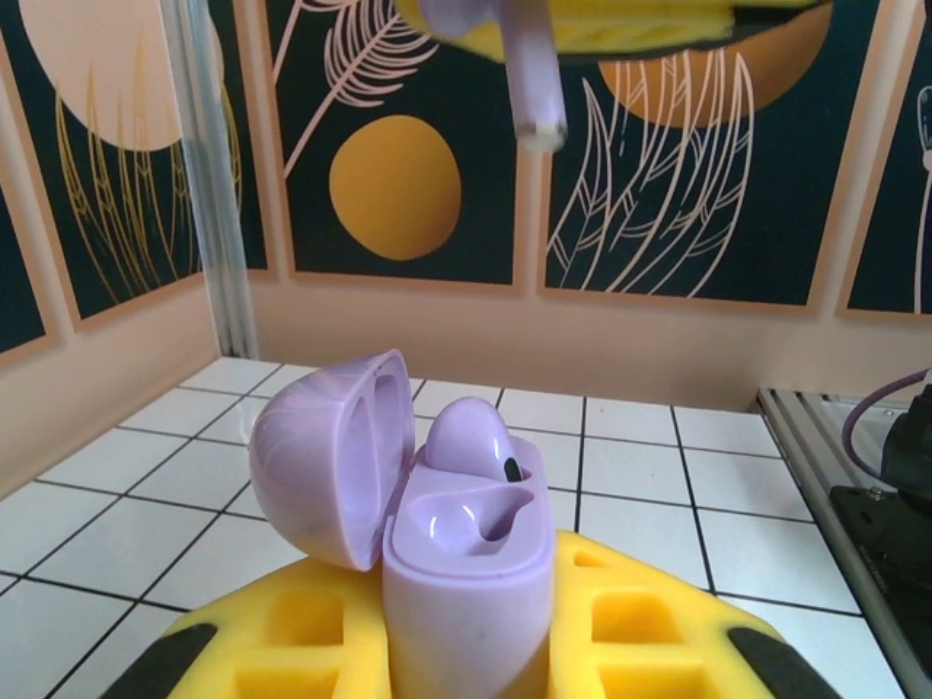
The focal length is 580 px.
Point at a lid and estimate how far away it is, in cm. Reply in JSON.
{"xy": [331, 447], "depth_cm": 6.1}
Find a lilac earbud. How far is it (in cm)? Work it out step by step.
Pixel: (468, 437)
Opposite edges: (432, 429), (511, 443)
Size in the image = sqrt((511 - 432)^2 + (443 - 429)^2) = 80 px
Actual size ≈ 1.2 cm
Distance = focal length * actual size / size in the image = 580 * 1.2 / 80 = 8.7 cm
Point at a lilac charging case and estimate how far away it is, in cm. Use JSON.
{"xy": [463, 542], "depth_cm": 6.8}
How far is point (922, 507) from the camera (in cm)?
39.9
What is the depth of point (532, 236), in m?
0.718
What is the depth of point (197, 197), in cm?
76.4
